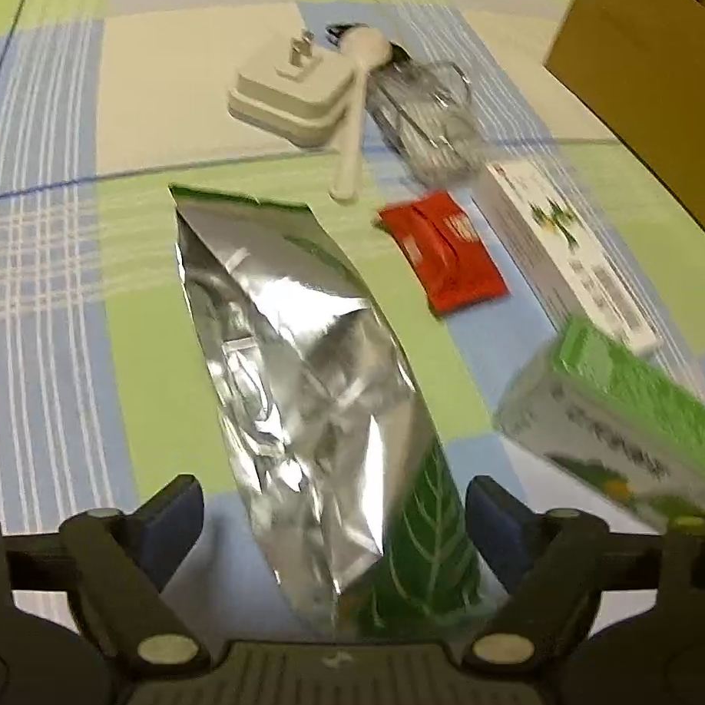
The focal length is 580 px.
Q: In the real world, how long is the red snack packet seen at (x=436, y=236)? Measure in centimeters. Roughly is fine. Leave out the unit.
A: 6
